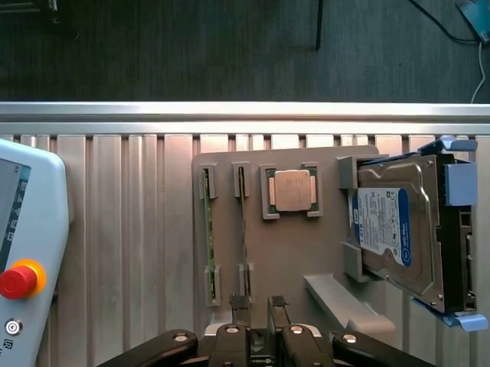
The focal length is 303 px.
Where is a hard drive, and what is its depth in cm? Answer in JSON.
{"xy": [398, 229], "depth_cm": 23.2}
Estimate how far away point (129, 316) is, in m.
0.336
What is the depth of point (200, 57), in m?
1.189
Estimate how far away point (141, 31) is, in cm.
117.9
